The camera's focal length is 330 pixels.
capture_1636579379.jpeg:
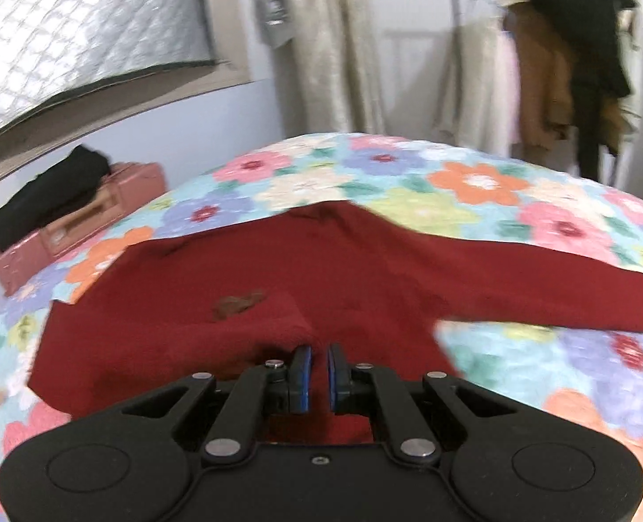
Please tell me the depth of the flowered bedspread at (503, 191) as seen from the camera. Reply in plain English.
The flowered bedspread at (503, 191) appears at a camera distance of 456 millimeters.
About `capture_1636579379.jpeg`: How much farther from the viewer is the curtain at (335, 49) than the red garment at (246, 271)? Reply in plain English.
The difference in camera distance, the curtain at (335, 49) minus the red garment at (246, 271), is 628 millimeters.
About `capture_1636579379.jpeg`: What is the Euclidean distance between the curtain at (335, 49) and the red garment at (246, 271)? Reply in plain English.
As the crow flies, the curtain at (335, 49) to the red garment at (246, 271) is 969 millimeters.
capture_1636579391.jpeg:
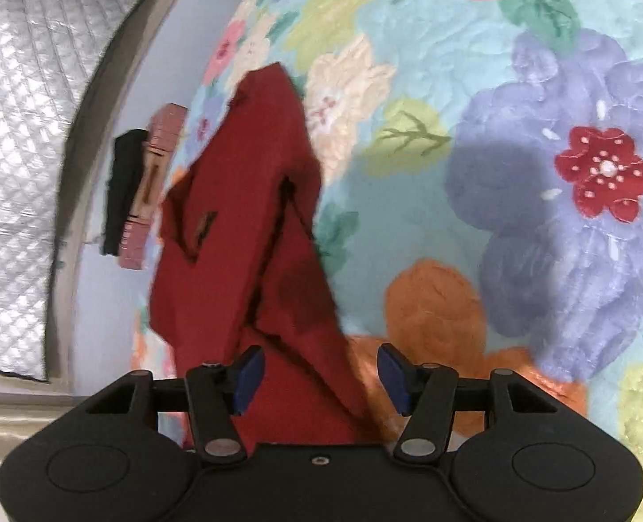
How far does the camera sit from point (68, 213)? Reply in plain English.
By my estimate, point (68, 213) is 806 millimeters from the camera.
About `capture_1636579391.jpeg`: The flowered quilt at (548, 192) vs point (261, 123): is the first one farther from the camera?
No
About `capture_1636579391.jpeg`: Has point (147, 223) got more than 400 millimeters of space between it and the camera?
Yes
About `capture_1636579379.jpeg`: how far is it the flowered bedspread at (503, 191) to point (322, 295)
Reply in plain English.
In the real scene, the flowered bedspread at (503, 191) and point (322, 295) are separated by 365 millimeters, point to point.
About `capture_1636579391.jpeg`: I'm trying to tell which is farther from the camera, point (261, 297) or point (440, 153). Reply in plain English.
Between point (261, 297) and point (440, 153), the greater distance from the camera belongs to point (261, 297).
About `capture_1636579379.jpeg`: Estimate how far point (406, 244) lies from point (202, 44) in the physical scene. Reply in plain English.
The direct distance between point (202, 44) and point (406, 244) works out to 983 millimeters.
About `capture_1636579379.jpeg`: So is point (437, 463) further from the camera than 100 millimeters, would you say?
No
